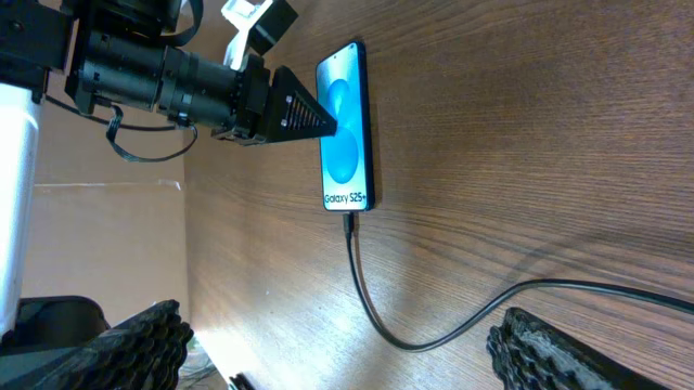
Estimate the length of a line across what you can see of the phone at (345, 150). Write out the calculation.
Actual size ≈ 15.8 cm
Opposite edges: (340, 49), (349, 211)
Size in the image = √((349 − 340)² + (211 − 49)²) = 162 px
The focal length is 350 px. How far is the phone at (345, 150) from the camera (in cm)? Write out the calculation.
Depth = focal length × actual size / size in the image = 350 × 15.8 / 162 = 34.1 cm
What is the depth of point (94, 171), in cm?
77.5
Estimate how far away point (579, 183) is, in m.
0.193
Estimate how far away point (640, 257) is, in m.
0.174
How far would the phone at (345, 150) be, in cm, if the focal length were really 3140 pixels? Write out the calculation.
Depth = focal length × actual size / size in the image = 3140 × 15.8 / 162 = 306.2 cm
